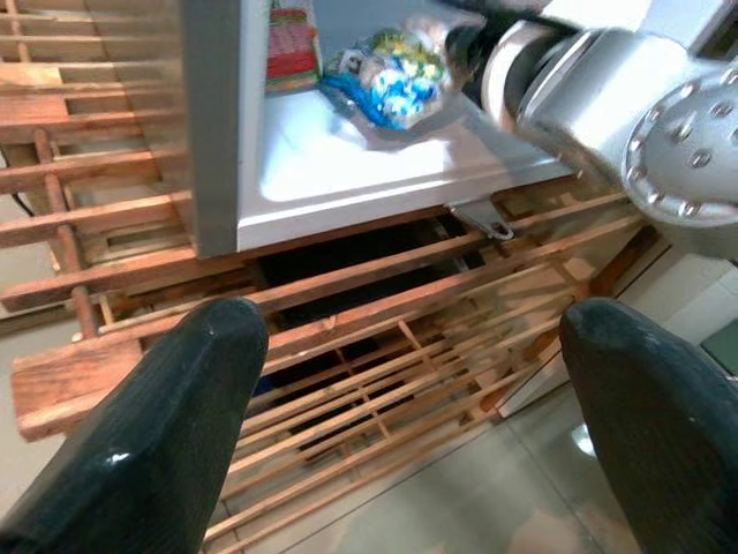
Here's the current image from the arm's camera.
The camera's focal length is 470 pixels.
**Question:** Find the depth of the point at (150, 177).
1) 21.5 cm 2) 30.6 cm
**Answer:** 2)

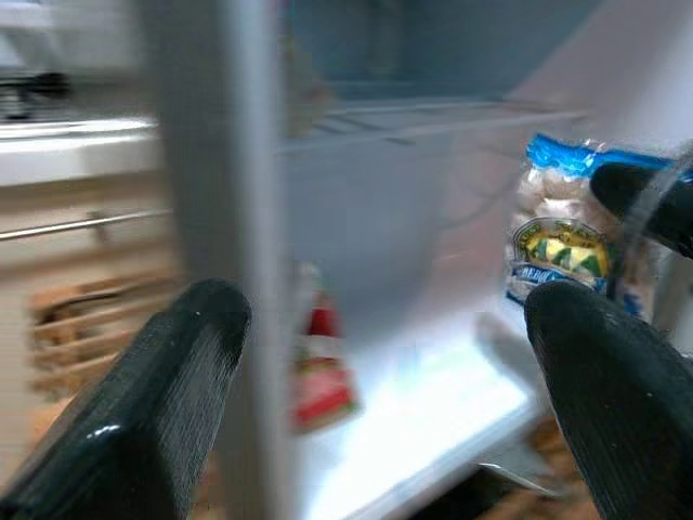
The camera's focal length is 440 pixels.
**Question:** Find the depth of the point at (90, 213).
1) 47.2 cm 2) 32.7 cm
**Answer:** 1)

